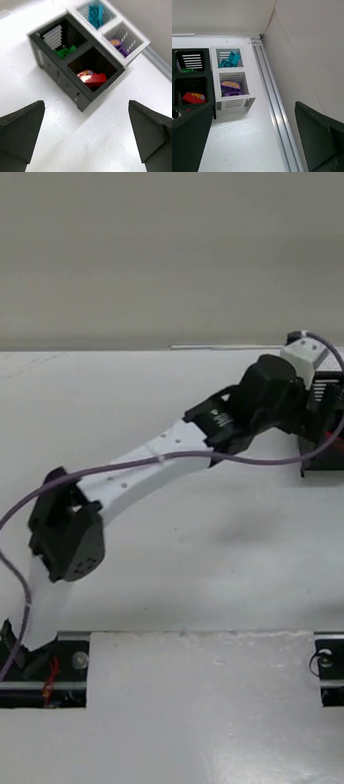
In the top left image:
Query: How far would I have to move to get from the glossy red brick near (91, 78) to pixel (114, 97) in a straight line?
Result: Approximately 11.7 centimeters.
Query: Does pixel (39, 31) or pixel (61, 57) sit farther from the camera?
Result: Pixel (61, 57).
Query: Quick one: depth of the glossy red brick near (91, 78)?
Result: Approximately 34.1 centimeters.
